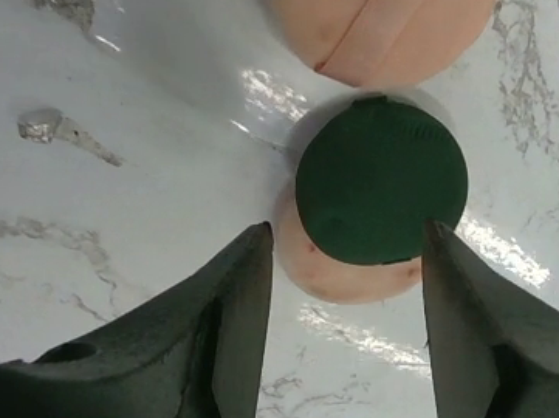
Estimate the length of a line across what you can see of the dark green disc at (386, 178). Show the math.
Real span ≈ 4.8 cm
Endpoints: (312, 238), (446, 130)
Span in the image = √((446 - 312)² + (238 - 130)²) = 172 px
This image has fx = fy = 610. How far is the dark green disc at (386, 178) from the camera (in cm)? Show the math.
Depth = focal length × real span / span in the image = 610 × 4.8 / 172 = 17.0 cm
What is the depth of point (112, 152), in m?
0.170
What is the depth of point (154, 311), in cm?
9.1
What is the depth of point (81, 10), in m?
0.147
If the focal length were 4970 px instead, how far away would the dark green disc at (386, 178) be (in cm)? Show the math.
Depth = focal length × real span / span in the image = 4970 × 4.8 / 172 = 138.7 cm
